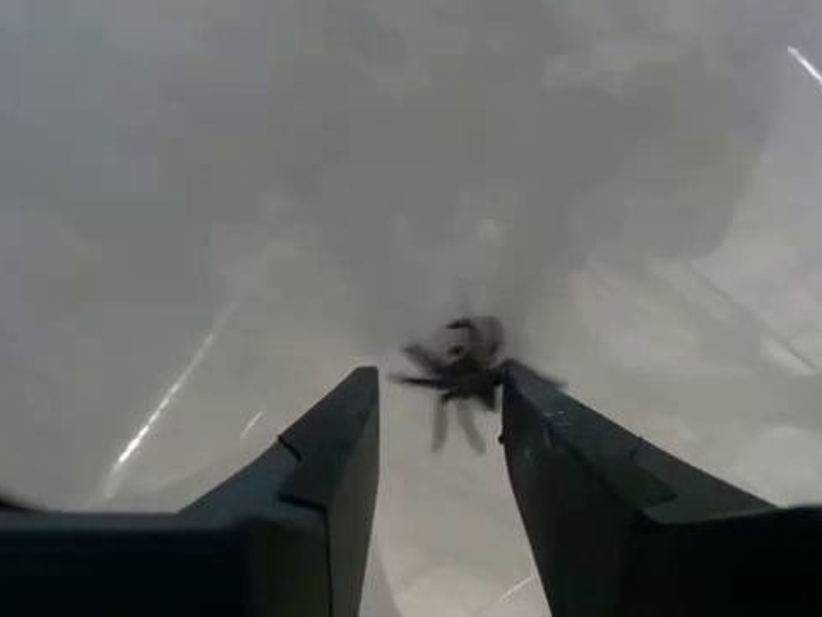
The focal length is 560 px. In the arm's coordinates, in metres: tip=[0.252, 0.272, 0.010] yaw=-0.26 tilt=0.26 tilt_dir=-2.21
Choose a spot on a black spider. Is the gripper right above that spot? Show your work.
Black spider: pixel (456, 367)
Where the gripper would land: (457, 364)
Offset right in the picture ~ 0.000 m
Offset up in the picture ~ -0.001 m
Picture right, in the arm's axes = (cos(yaw), sin(yaw)) = (cos(-0.26), sin(-0.26)) = (0.966, -0.257)
Picture up, in the arm's axes = (-sin(yaw), cos(yaw)) = (0.257, 0.966)
Move = offset right * picture right + offset up * picture up = 0.000 * (0.966, -0.257) + (-0.001) * (0.257, 0.966) = (0.000, -0.001) m
New position = tip + move = (0.252, 0.272) + (0.000, -0.001) = (0.252, 0.271) m
Distance to move = sqrt(0.000**2 + (-0.001)**2) = 0.001 m
Lined up (within 0.02 m)? 0.001 < 0.02, so yes
